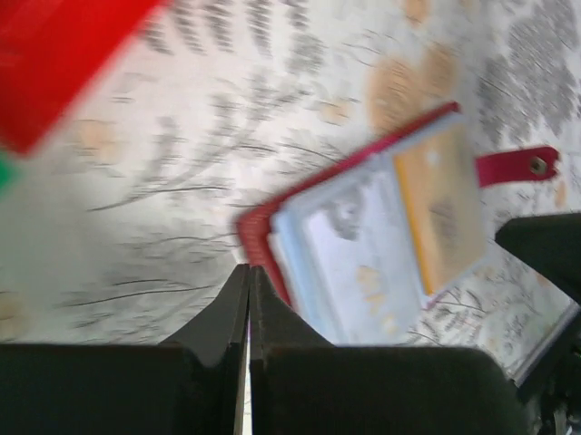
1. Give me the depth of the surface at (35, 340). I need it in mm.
118 mm.
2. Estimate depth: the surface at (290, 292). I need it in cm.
17.2 cm.
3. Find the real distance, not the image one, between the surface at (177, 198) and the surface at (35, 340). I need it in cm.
6.6 cm.
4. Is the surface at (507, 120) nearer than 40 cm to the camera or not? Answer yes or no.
Yes.
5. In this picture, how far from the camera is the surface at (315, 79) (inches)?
7.0 in.
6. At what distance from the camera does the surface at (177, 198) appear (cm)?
14.3 cm.
